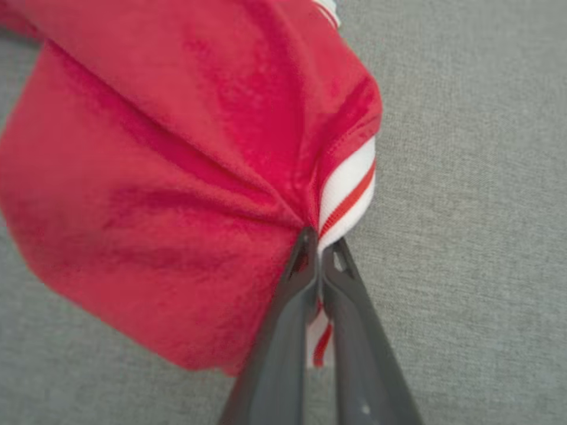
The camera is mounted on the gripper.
Q1. Which would the camera see as farther away: the surface at x=122, y=303 or the surface at x=486, y=15?
[A] the surface at x=122, y=303
[B] the surface at x=486, y=15
A1. [B]

Q2. The surface at x=101, y=167 — depth?
[A] 6.3cm
[B] 11.6cm
A2. [B]

Q3. which is deeper the surface at x=87, y=354 or the surface at x=397, y=69
[A] the surface at x=87, y=354
[B] the surface at x=397, y=69
A3. [B]

Q4. Straight-line distance, the surface at x=126, y=228 to the surface at x=397, y=69?
[A] 15.6cm
[B] 22.8cm
[C] 10.7cm
[D] 7.3cm
A4. [A]

Q5. Distance of the surface at x=101, y=167 relative to the surface at x=482, y=323?
[A] 5.6cm
[B] 28.6cm
[C] 9.6cm
[D] 16.6cm
A5. [D]

